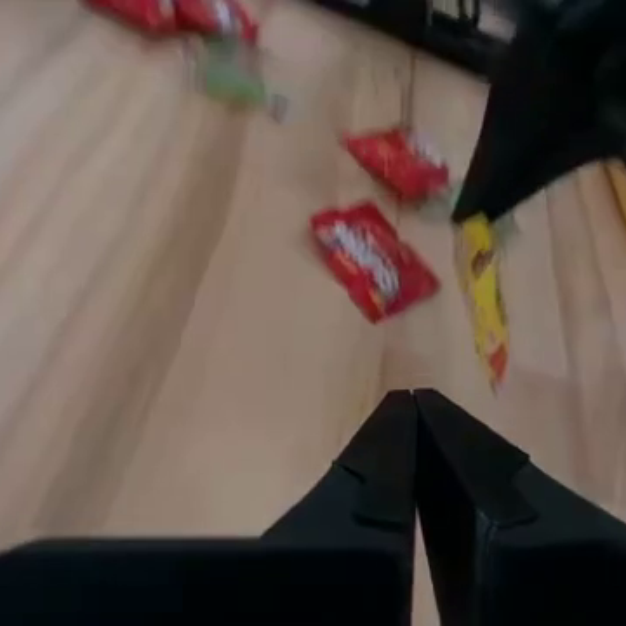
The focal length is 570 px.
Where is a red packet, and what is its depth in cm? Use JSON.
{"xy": [386, 277], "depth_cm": 35.3}
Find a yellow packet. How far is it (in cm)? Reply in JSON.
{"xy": [479, 259], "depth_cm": 25.5}
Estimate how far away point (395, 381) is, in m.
0.32
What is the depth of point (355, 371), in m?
0.32
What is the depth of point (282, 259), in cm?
34.1
